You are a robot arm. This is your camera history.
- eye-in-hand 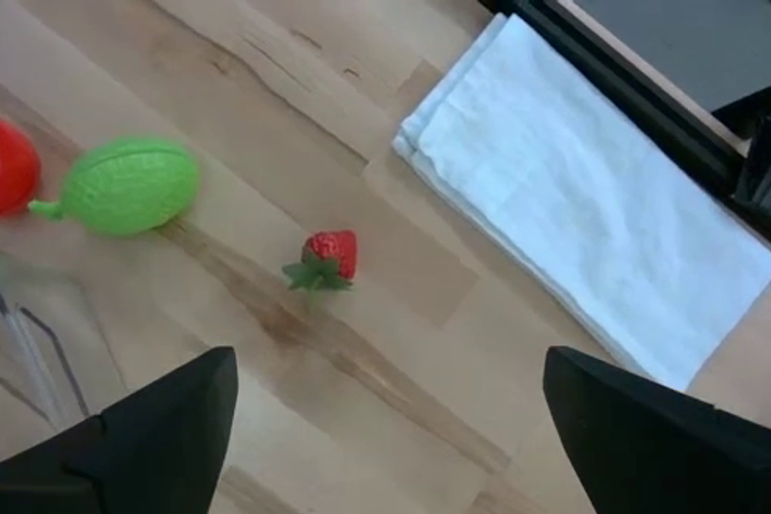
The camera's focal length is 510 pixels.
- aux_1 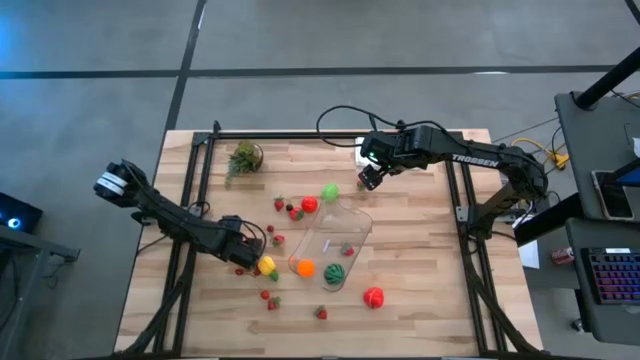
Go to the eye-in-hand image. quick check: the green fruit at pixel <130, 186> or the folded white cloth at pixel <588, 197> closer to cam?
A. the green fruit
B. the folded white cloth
A

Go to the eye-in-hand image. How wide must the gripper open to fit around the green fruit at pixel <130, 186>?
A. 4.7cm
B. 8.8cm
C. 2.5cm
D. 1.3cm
A

